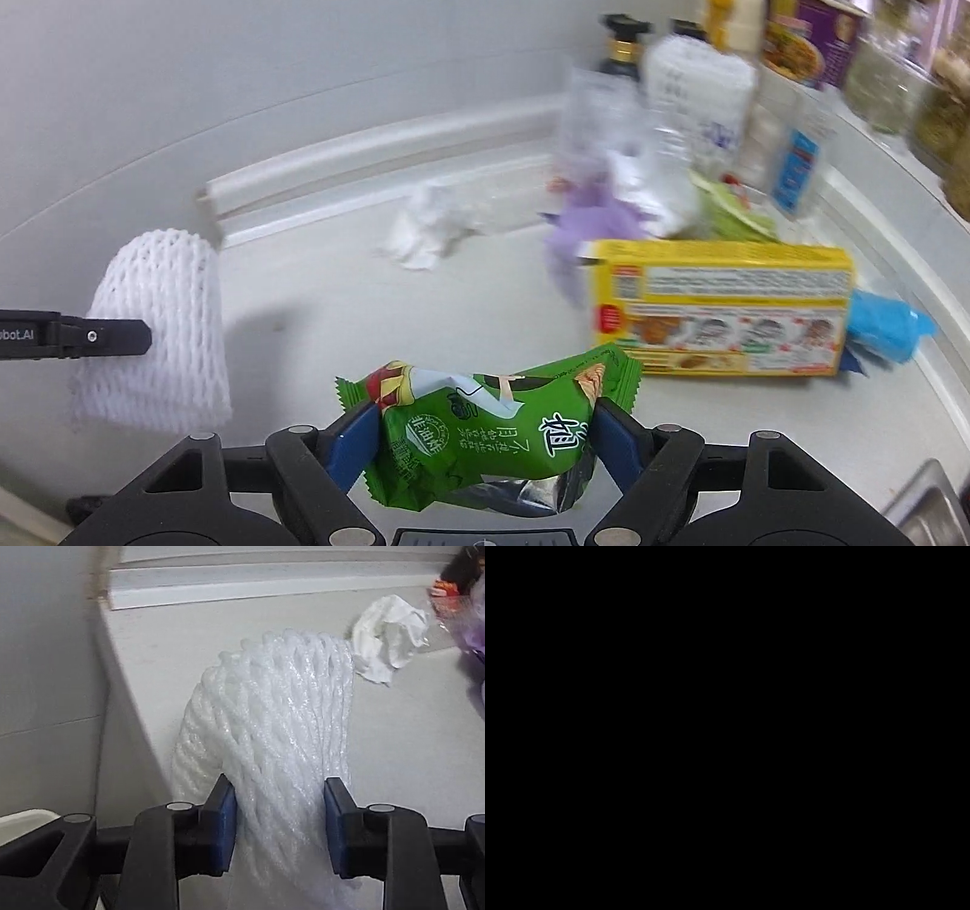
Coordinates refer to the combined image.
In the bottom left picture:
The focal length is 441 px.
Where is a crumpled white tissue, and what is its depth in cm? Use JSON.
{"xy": [388, 637], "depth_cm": 34.7}
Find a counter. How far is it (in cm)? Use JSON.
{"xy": [411, 748], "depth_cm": 32.4}
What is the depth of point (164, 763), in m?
0.238
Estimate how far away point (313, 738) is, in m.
0.144
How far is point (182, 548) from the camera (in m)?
0.295
